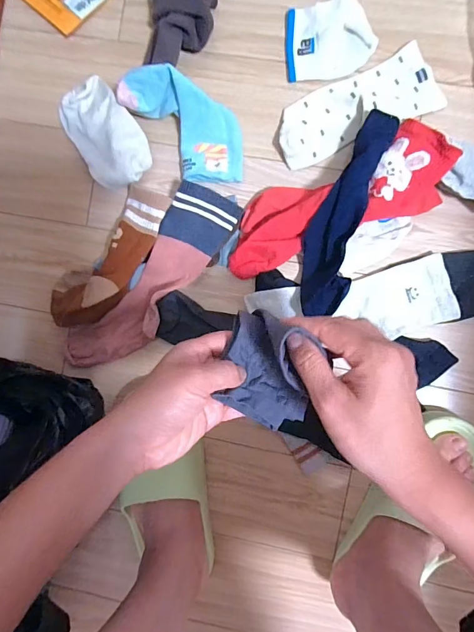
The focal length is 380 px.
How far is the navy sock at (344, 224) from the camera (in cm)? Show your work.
Endpoints: (373, 109), (310, 316)
True size: about 25.8 cm
Apparent size = sqrt((373 - 310)^2 + (316 - 109)^2) = 216 px
Depth = focal length * true size / apparent size = 380 * 25.8 / 216 = 45.4 cm
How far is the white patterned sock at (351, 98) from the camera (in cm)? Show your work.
Endpoints: (280, 148), (433, 72)
True size: about 20.9 cm
Apparent size = sqrt((433 - 280)^2 + (148 - 72)^2) = 171 px
Depth = focal length * true size / apparent size = 380 * 20.9 / 171 = 46.4 cm
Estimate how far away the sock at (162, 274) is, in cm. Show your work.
Endpoints: (216, 192), (85, 366)
True size: about 28.1 cm
Apparent size = sqrt((216 - 85)^2 + (366 - 192)^2) = 218 px
Depth = focal length * true size / apparent size = 380 * 28.1 / 218 = 49.0 cm
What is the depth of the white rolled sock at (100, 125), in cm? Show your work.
Endpoints: (76, 87), (136, 182)
True size: about 14.4 cm
Apparent size = sqrt((136 - 76)^2 + (182 - 87)^2) = 112 px
Depth = focal length * true size / apparent size = 380 * 14.4 / 112 = 48.9 cm
